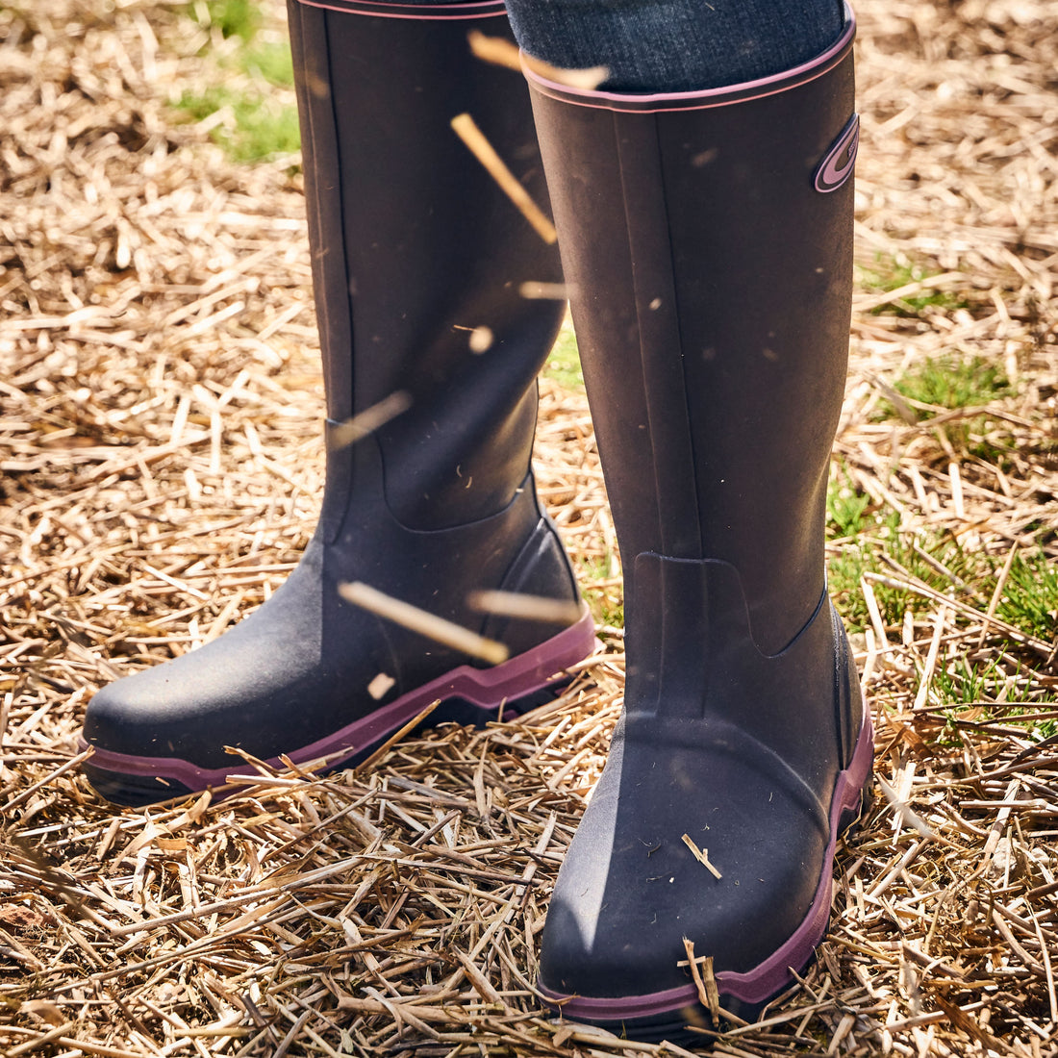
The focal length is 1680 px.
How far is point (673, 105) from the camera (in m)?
0.624
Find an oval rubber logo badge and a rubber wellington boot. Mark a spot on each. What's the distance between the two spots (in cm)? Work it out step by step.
Oval rubber logo badge: at (839, 159), depth ≈ 64.9 cm
Rubber wellington boot: at (713, 532), depth ≈ 69.4 cm
Offset in the image plane ≈ 15.1 cm
Depth offset = 69.4 − 64.9 = 4.5 cm
Total distance = √(offset in the image plane² + depth offset²) = √(15.1² + 4.5²) = 15.8 cm
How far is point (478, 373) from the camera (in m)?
0.835
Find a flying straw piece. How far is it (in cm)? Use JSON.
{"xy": [424, 623], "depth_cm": 85.6}
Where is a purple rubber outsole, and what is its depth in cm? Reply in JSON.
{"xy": [390, 716], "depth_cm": 86.3}
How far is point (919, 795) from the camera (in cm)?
80.5
